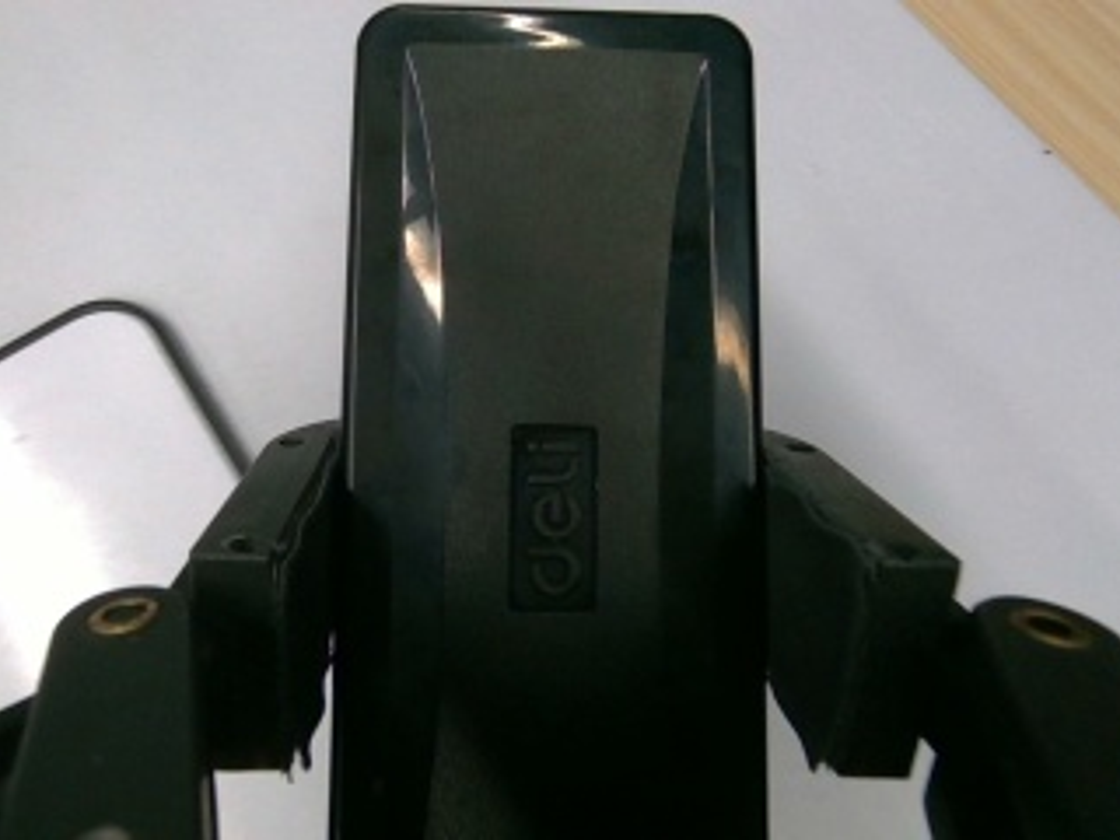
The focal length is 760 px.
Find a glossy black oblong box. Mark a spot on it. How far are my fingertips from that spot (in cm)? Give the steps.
Where the fingertips would meet: pixel (517, 464), depth ~ 11.2 cm
Glossy black oblong box: pixel (547, 624), depth ~ 7.7 cm
Ahead = object depth - fingertip depth = 7.7 - 11.2 = -3.5 cm
Right of the fingertips ~ 0.0 cm
Down from the fingertips ~ 1.4 cm
Total distance = sqrt(ahead**2 + right**2 + down**2) = sqrt((-3.5)**2 + 0.0**2 + 1.4**2) = 3.8 cm
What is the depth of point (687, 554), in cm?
7.8
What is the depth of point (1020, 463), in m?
0.196
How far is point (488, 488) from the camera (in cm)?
7.8
